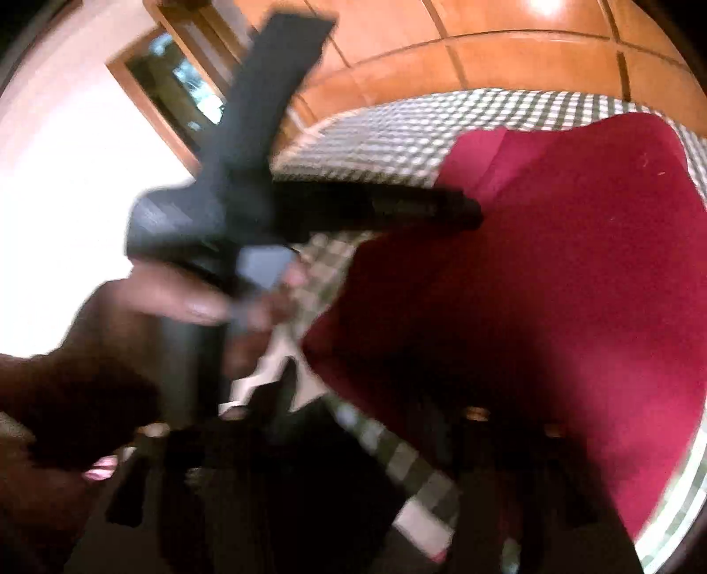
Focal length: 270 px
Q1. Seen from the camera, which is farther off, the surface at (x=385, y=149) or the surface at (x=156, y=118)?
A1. The surface at (x=156, y=118)

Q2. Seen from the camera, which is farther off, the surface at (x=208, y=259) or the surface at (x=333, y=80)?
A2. The surface at (x=333, y=80)

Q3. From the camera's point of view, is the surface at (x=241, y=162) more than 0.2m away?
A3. No

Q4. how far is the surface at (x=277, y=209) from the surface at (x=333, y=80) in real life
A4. 0.951m

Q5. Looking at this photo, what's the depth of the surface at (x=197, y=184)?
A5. 0.066m

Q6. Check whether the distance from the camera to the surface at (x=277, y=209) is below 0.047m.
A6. No

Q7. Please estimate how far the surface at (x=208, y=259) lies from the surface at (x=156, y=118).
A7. 2.506m

